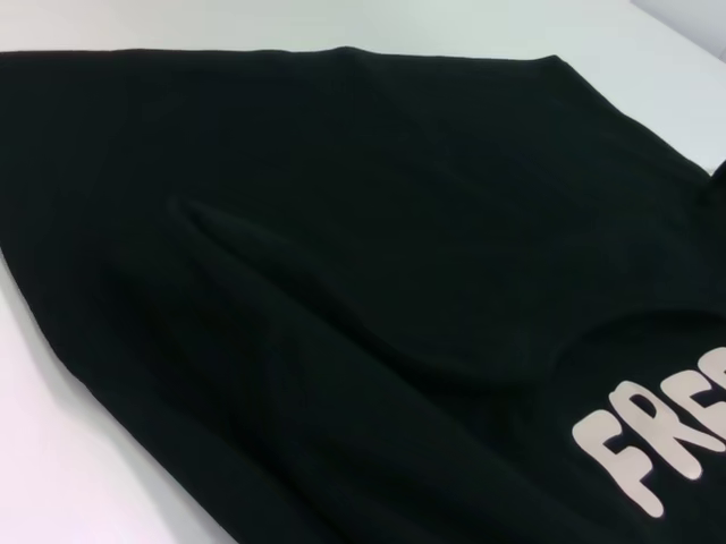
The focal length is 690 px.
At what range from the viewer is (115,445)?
22.6 cm

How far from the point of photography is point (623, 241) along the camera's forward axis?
426mm

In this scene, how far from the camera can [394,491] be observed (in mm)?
235

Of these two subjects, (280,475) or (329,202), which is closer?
(280,475)

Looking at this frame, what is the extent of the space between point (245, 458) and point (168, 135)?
0.647 feet

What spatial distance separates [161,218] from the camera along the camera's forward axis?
305 mm

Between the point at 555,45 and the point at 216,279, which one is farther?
the point at 555,45

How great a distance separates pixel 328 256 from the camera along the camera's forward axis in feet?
1.07

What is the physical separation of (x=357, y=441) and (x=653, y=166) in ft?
1.29

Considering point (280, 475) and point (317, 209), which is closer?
point (280, 475)

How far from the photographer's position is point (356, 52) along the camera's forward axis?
1.674 feet

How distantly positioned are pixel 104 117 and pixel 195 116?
0.05 meters

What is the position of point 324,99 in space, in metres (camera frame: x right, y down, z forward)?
(-0.020, -0.114, 0.448)

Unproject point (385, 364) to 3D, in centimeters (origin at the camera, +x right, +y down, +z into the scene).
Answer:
(1.2, 3.7, 28.2)

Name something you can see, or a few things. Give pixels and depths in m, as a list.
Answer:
- black shirt [340, 283]: 0.313 m

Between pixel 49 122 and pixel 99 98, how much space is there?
0.04 metres

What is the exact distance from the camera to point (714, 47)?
0.88 meters

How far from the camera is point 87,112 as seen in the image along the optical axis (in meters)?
0.35
